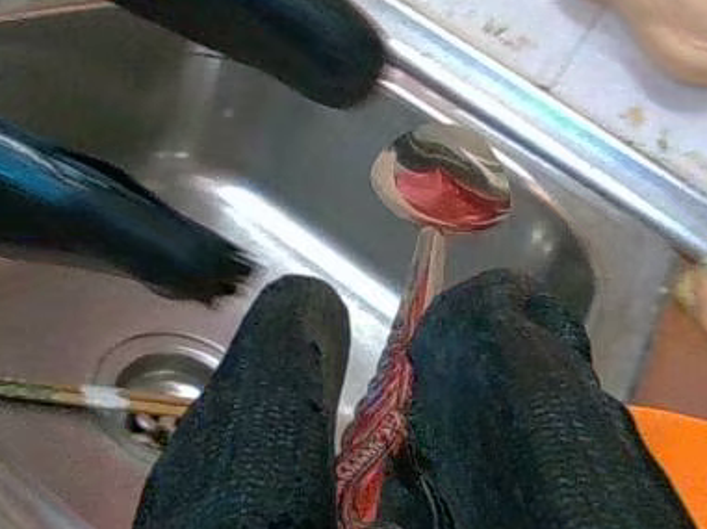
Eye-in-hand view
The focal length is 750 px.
Input: Camera distance of the surface at (102,409)?
Output: Approx. 43.0 centimetres.
Input: Measured from the camera, is the surface at (12,166) farther than the surface at (91,466)? (Y/N)
Output: N.
Input: camera to the surface at (492,51) distance pls
Output: Approx. 56.6 centimetres.
Input: how far away is the surface at (327,4) from the camera in this shot
Output: Approx. 12.3 centimetres.
Input: If I'm looking through this camera, how far away is the surface at (151,125)?
Output: Approx. 53.9 centimetres.
Input: If I drew a straight line from the surface at (102,409) to the surface at (327,4), how long would it be?
Output: Approx. 36.1 centimetres.
Input: Quick one: depth of the surface at (681,327)?
Output: Approx. 43.4 centimetres.
